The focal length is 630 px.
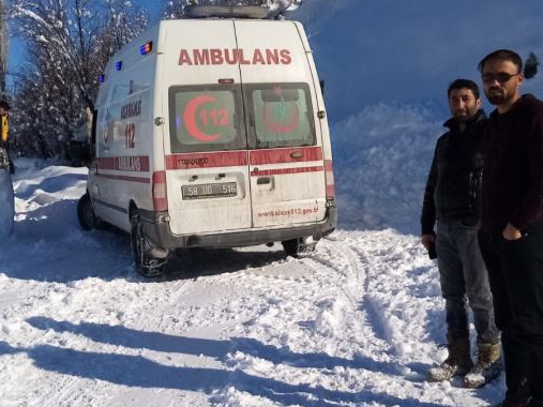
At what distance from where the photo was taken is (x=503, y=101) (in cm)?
323

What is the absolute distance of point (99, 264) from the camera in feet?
27.0

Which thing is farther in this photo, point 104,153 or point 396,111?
point 396,111

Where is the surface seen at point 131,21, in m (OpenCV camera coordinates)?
(-5.89, -7.63, 26.71)

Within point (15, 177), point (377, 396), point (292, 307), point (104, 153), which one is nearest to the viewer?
point (377, 396)

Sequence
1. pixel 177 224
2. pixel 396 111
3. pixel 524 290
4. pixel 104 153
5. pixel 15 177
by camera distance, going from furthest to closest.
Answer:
pixel 15 177
pixel 396 111
pixel 104 153
pixel 177 224
pixel 524 290

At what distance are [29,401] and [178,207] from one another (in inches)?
117

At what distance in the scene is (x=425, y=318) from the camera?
5203 mm

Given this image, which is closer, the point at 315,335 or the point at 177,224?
the point at 315,335

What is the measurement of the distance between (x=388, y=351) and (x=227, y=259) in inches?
152

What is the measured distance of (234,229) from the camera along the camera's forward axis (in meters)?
6.97

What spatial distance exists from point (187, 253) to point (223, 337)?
3816 mm

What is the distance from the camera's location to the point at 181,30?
699cm

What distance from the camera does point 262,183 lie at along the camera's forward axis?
6996 mm

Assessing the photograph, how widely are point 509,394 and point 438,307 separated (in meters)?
1.92

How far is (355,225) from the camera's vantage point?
30.6ft

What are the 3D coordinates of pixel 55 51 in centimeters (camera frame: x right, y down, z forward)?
(-888, -622, 2615)

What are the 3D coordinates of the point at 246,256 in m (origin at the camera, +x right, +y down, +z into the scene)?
(-0.32, 0.70, 8.28)

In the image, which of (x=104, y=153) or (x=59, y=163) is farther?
(x=59, y=163)

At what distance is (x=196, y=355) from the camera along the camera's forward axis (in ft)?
15.8

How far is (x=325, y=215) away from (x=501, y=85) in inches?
164

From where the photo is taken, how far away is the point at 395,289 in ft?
19.9

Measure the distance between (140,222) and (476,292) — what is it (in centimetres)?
435
